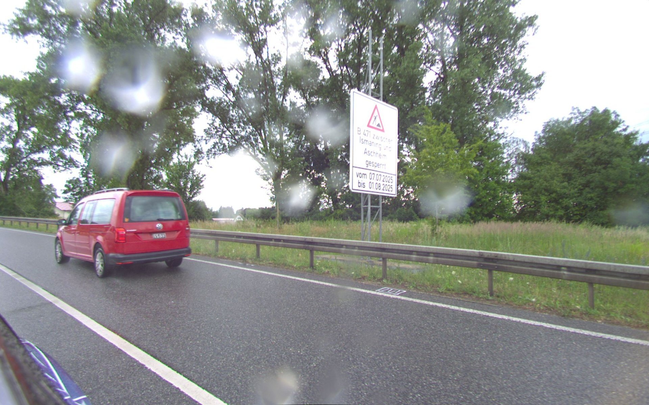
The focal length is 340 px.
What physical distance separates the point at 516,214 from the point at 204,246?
101 feet

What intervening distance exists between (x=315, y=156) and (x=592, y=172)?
2709 centimetres

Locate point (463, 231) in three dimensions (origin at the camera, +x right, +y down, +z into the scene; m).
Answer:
(5.86, 1.20, 13.73)

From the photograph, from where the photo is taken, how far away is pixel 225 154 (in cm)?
4316

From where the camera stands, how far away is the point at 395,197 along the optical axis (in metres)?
9.41

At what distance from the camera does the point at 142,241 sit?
574 cm

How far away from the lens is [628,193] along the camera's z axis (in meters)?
24.3

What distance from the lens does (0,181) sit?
2072 inches

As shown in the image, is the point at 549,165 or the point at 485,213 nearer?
the point at 485,213

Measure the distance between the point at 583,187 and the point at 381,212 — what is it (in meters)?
16.6

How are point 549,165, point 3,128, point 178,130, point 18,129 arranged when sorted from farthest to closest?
1. point 18,129
2. point 3,128
3. point 178,130
4. point 549,165

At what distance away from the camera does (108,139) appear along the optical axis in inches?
1491

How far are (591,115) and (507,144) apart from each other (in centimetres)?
853

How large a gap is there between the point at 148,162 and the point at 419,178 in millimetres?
52878

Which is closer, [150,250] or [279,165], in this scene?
[150,250]

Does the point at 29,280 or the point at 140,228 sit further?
the point at 29,280

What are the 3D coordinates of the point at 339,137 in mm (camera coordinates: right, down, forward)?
(2130, -6708, 36252)

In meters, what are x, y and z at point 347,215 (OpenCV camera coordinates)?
(2.97, 1.43, 35.51)

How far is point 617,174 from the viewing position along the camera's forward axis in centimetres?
2387

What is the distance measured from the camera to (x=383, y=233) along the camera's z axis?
1397 cm

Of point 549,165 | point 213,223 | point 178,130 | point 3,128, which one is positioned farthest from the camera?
point 3,128

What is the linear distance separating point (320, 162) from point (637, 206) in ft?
102

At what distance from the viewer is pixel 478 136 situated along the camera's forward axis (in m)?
29.0
